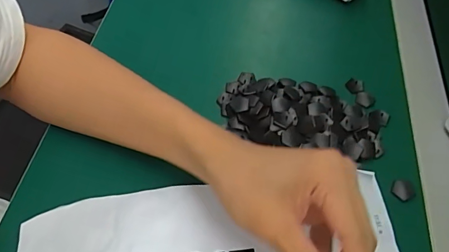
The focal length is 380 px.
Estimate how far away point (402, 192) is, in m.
0.328
